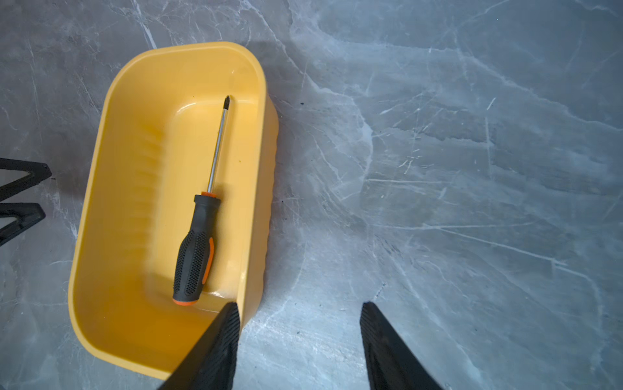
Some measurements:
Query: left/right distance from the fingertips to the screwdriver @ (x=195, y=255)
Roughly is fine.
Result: Something like 10 cm left.
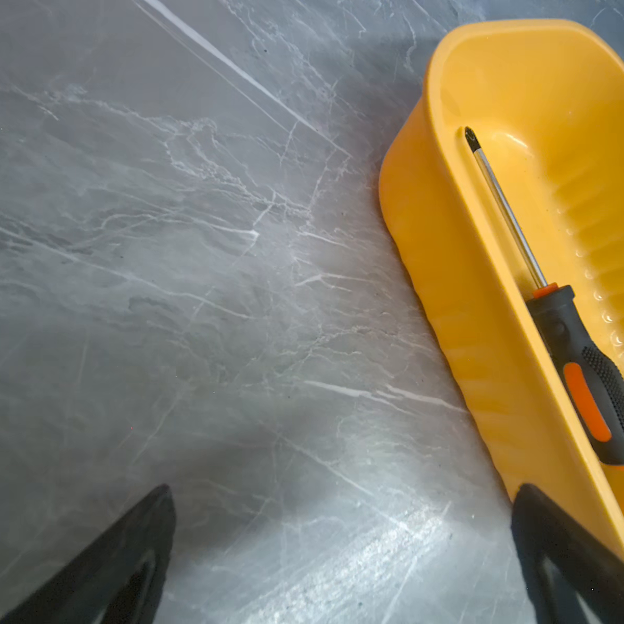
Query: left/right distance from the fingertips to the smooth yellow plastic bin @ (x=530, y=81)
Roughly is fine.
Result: Something like 11 cm right.
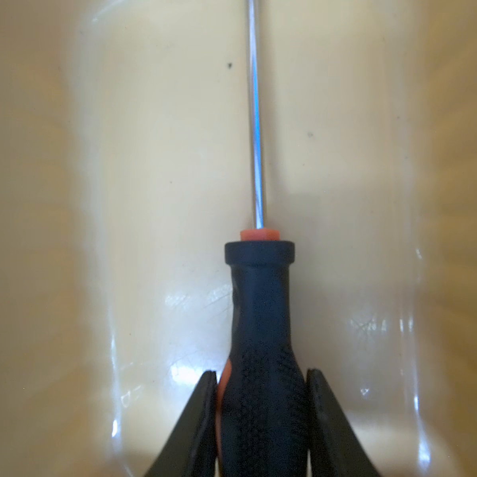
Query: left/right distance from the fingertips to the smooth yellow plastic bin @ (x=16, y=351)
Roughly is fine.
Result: Something like 8 cm left.
